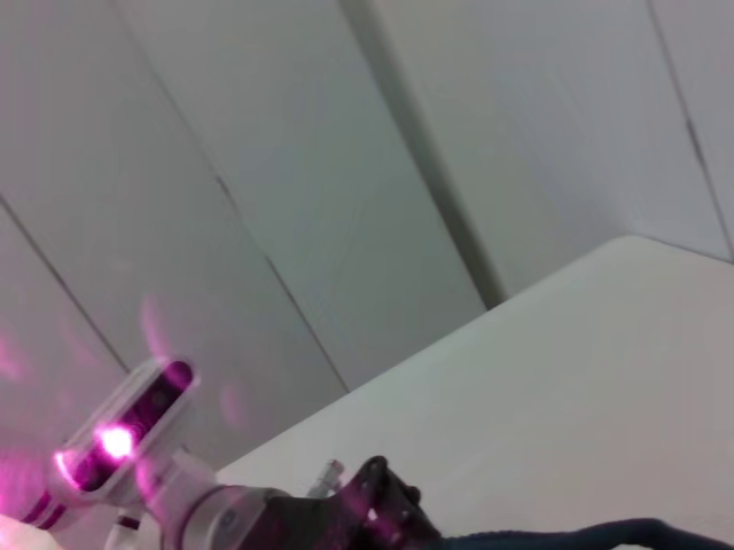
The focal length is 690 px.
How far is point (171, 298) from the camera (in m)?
1.385
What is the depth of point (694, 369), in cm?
57.5
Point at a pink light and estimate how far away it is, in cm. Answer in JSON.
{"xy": [116, 438], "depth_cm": 37.4}
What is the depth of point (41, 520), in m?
0.396
